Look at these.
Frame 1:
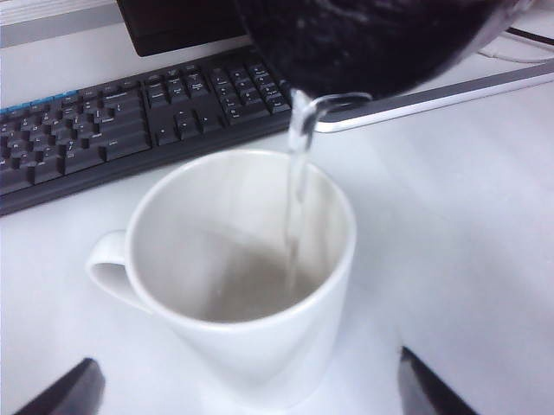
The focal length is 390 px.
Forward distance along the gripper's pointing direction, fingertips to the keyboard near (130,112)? 11.6 inches
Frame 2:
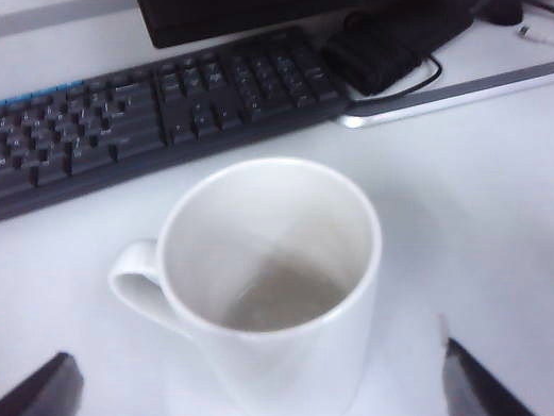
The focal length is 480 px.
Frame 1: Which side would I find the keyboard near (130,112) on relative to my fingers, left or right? Left
